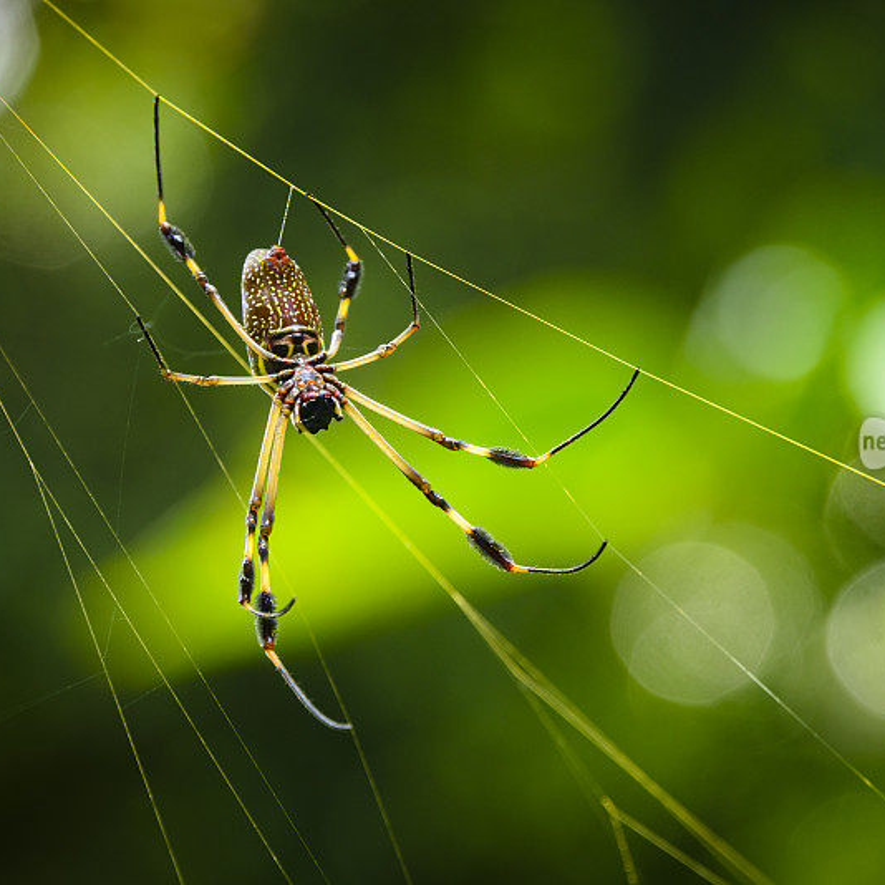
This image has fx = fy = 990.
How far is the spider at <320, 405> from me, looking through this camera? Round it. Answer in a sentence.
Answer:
The camera's distance to the spider at <320, 405> comes out to 0.16 meters.
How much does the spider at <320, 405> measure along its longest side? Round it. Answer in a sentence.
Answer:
The maximum extent of the spider at <320, 405> is roughly 0.10 meters.
